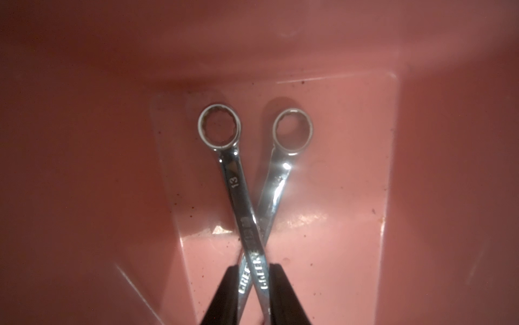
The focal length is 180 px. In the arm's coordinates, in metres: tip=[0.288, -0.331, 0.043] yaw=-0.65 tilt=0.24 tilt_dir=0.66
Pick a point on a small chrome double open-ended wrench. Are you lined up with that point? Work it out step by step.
Small chrome double open-ended wrench: at (253, 235)
Spot straight below the gripper: (255, 246)
Error right in the image ≈ 0.000 m
Error up in the image ≈ 0.007 m
Image right, in the arm's axes = (cos(yaw), sin(yaw)) = (cos(-0.65), sin(-0.65)) = (0.796, -0.605)
Image up, in the arm's axes = (-sin(yaw), cos(yaw)) = (0.605, 0.796)
Move = error right × image right + error up × image up = 0.000 × (0.796, -0.605) + 0.007 × (0.605, 0.796) = (0.004, 0.006) m
New position = tip + move = (0.288, -0.331) + (0.004, 0.006) = (0.292, -0.325) m
Length of the move = √(0.004² + 0.006²) = 0.007 m
Lined up (within 0.02 m)? 0.007 < 0.02, so yes
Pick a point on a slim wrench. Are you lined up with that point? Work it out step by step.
Slim wrench: at (283, 156)
Spot straight below the gripper: (255, 246)
Error right in the image ≈ 0.018 m
Error up in the image ≈ 0.051 m
Image right, in the arm's axes = (cos(yaw), sin(yaw)) = (cos(-0.65), sin(-0.65)) = (0.796, -0.605)
Image up, in the arm's axes = (-sin(yaw), cos(yaw)) = (0.605, 0.796)
Move = error right × image right + error up × image up = 0.018 × (0.796, -0.605) + 0.051 × (0.605, 0.796) = (0.045, 0.030) m
New position = tip + move = (0.288, -0.331) + (0.045, 0.030) = (0.333, -0.301) m
Length of the move = √(0.045² + 0.030²) = 0.054 m
Lined up (within 0.02 m)? 0.054 ≥ 0.02, so no
